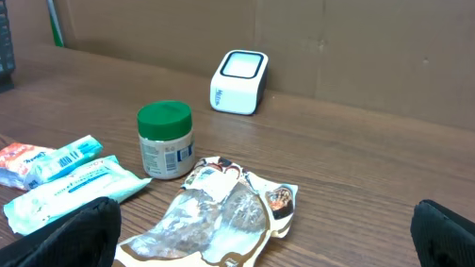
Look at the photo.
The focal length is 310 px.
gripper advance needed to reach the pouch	16 cm.
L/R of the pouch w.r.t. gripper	Left.
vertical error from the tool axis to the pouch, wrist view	Down by 16 cm.
